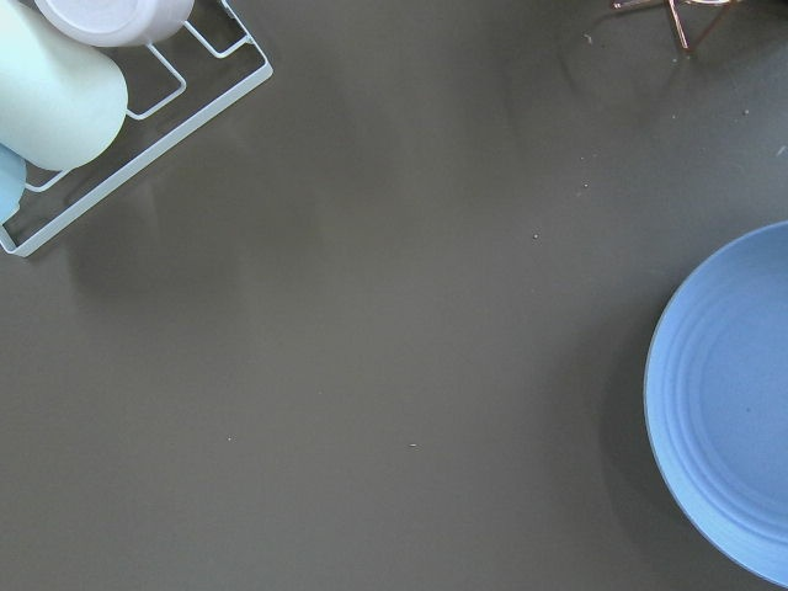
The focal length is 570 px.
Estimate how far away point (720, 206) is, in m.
0.383
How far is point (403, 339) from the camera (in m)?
0.386
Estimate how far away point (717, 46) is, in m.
0.395
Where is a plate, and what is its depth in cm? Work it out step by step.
Pixel: (728, 408)
Edge pixels: (715, 253), (715, 546)
Apparent size = 546 - 253 = 293 px
True size ≈ 17.6 cm
Distance = focal length · true size / apparent size = 570 · 17.6 / 293 = 34.2 cm
